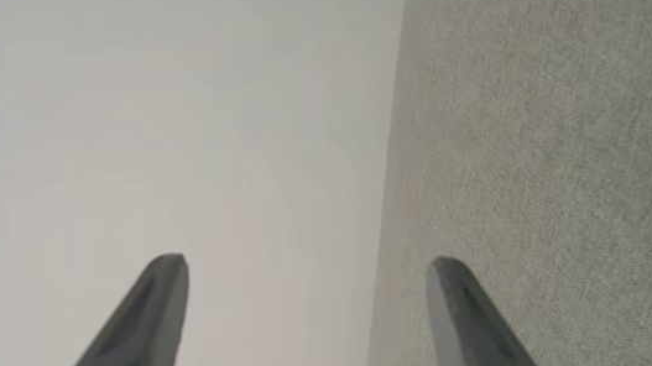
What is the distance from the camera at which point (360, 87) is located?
1.852 feet

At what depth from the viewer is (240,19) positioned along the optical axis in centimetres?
52.5

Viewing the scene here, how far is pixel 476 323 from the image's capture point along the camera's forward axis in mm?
88

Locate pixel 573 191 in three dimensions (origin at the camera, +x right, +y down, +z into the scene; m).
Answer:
(0.076, 0.002, 0.192)

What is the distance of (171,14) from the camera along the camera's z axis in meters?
0.513

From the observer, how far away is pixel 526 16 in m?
0.210

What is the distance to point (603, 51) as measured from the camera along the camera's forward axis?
17.0cm

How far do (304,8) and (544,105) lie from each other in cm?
36.3

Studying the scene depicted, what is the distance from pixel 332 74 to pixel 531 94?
1.176 ft

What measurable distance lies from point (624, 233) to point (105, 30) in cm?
45.5

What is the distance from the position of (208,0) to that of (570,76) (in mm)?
393

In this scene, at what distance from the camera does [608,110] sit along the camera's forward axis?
17.1 cm

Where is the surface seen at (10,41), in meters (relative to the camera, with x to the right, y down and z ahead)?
(-0.266, -0.119, 0.494)

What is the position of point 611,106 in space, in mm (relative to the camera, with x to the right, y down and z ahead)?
(78, -21, 168)

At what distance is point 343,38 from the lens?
0.545 m

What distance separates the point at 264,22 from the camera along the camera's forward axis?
530mm

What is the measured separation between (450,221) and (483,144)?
5.9 cm
